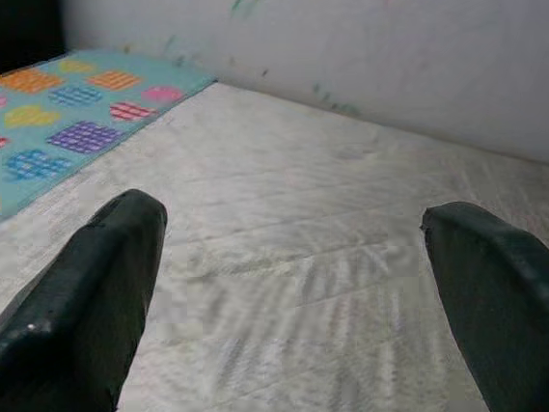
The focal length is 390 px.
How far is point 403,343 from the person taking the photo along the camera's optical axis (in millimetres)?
586

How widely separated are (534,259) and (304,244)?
66.0cm

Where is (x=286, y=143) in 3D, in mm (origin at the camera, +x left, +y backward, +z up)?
(-31, -1052, 167)

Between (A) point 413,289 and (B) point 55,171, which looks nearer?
(A) point 413,289

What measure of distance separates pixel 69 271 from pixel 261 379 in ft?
1.59

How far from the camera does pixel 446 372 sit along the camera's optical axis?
1.830 feet

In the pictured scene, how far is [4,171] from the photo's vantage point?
758 mm

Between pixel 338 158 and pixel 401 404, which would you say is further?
pixel 338 158

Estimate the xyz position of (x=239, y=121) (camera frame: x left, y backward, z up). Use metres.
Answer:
(0.099, -1.121, 0.242)

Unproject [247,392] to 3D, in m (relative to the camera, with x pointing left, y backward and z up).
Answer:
(0.033, -0.483, -0.225)

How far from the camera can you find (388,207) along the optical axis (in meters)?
0.87

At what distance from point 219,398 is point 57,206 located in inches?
18.11

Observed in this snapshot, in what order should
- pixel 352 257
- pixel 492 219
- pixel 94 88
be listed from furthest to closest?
pixel 94 88
pixel 352 257
pixel 492 219

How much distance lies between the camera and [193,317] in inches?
21.92

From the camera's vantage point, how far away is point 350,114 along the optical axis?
1.30 meters

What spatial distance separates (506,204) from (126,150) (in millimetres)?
910

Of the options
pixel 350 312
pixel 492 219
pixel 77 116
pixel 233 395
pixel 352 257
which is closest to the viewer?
pixel 492 219

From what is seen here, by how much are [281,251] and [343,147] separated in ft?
1.61

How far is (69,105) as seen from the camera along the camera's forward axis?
1018 millimetres

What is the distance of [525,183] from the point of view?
107.6 cm

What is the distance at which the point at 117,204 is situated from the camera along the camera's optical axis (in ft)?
0.28

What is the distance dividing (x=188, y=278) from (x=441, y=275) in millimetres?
551
